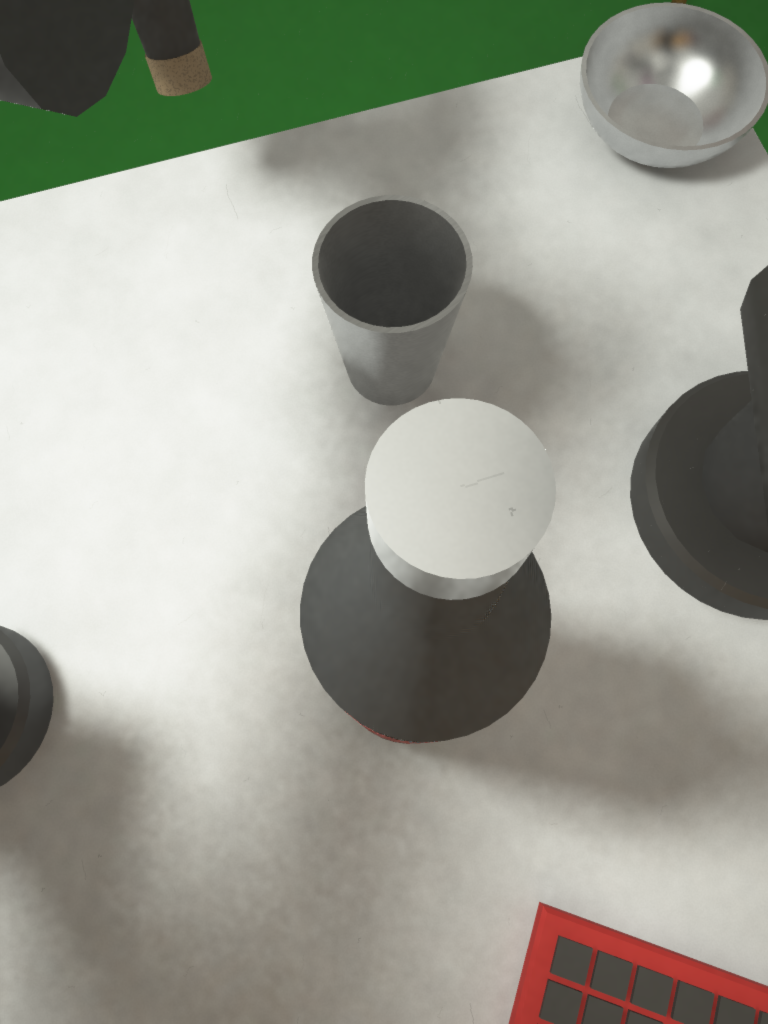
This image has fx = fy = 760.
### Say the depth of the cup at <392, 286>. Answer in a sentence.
In camera coordinates, the cup at <392, 286> has a depth of 16.9 in.

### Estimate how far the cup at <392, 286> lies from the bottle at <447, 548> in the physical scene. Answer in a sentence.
Taking depth into account, the bottle at <447, 548> and the cup at <392, 286> are 13.4 in apart.

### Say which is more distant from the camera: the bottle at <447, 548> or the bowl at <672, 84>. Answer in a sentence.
Measured from the camera, the farther of the bottle at <447, 548> and the bowl at <672, 84> is the bowl.

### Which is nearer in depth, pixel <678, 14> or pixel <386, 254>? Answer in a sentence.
The nearer to the camera, of pixel <678, 14> and pixel <386, 254>, is pixel <386, 254>.

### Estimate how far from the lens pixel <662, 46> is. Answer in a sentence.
The estimated depth of pixel <662, 46> from the camera is 20.0 in.

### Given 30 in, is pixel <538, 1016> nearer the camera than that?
yes

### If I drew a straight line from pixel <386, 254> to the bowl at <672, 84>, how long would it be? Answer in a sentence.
Pixel <386, 254> and the bowl at <672, 84> sit about 10.7 in from each other.

